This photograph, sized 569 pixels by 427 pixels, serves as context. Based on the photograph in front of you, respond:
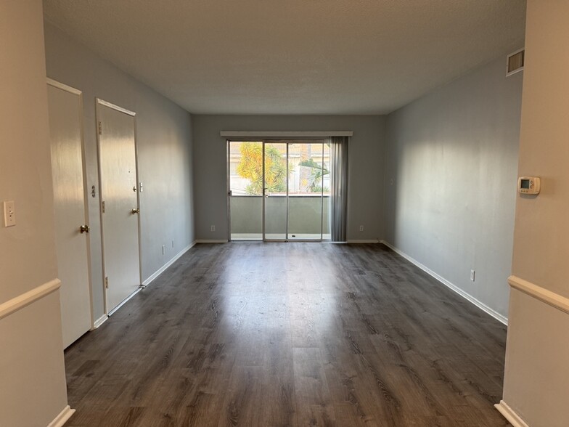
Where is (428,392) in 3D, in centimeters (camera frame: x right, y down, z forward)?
(92, 114, 238)

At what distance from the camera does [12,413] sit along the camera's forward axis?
5.71 ft

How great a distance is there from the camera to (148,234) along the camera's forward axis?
4.81 meters

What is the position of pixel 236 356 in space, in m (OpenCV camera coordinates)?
(-0.36, 1.09, 2.83)

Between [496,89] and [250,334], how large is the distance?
10.7 feet

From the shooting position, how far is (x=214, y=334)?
10.6 ft

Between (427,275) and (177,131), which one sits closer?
(427,275)

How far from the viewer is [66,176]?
2.91m

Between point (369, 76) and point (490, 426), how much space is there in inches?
139

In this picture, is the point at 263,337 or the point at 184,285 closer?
the point at 263,337

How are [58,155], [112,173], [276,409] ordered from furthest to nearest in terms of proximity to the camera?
[112,173] → [58,155] → [276,409]

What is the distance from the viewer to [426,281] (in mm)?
4855

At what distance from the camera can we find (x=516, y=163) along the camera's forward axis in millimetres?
3277

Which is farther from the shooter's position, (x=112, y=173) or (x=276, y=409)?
(x=112, y=173)

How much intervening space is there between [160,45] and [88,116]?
882 millimetres

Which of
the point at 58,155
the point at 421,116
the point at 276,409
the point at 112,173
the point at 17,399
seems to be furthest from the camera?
the point at 421,116

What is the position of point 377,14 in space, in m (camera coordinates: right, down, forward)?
(0.64, -1.38, 2.59)

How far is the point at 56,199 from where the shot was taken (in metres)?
2.77

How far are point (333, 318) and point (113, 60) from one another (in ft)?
10.9

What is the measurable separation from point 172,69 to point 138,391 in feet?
10.2

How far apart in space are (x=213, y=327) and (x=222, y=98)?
351 cm

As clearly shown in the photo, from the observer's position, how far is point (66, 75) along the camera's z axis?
296 centimetres

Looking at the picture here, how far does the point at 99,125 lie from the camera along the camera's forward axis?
3445 mm
